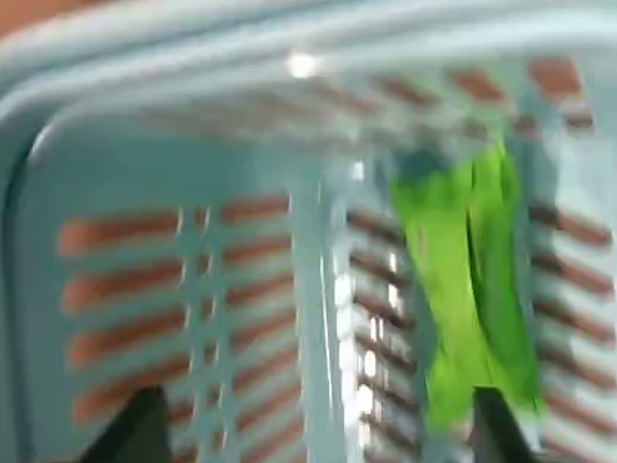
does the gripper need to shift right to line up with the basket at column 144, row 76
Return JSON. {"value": false}
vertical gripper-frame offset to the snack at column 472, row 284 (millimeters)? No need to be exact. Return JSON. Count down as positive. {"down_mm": -10}
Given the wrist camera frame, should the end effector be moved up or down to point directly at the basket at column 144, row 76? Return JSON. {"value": "up"}
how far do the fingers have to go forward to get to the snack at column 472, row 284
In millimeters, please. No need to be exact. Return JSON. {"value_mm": 81}
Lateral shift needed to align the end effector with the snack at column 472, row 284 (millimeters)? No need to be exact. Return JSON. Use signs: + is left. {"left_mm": -56}
